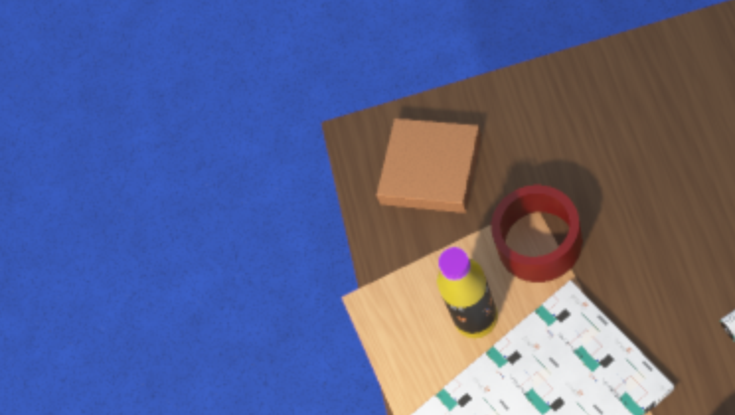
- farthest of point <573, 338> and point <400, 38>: Point <400, 38>.
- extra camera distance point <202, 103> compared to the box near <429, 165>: 113 cm.
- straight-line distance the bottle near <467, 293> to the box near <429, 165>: 23 cm.
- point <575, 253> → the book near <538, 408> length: 17 cm.
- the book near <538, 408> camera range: 135 cm.
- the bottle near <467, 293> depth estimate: 132 cm.
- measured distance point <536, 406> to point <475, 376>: 7 cm.
